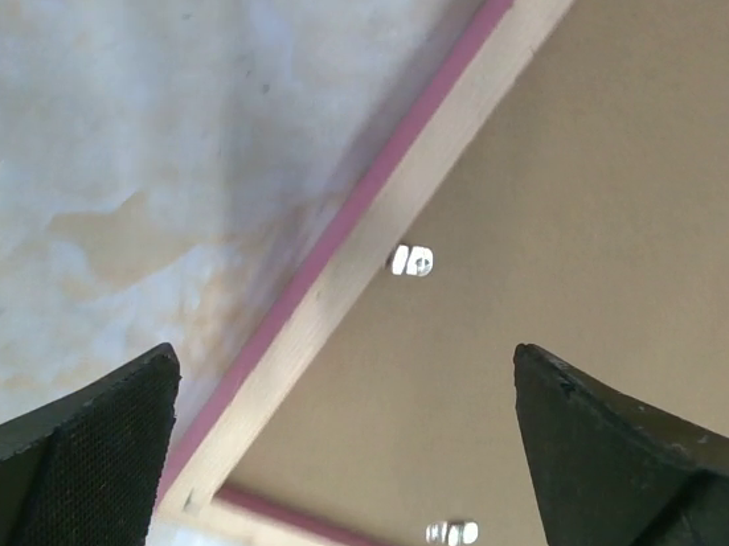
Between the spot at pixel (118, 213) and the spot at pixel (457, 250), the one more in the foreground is the spot at pixel (118, 213).
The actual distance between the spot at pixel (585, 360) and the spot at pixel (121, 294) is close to 18.3 centimeters.
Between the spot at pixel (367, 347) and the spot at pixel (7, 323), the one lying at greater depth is the spot at pixel (367, 347).
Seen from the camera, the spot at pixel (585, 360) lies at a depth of 24.1 centimeters.
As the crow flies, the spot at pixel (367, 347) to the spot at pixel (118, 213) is 9.8 centimeters.
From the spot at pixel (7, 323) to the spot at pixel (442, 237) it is 14.7 centimeters.
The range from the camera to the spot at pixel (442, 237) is 20.3 centimeters.
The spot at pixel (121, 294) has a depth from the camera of 18.4 centimeters.
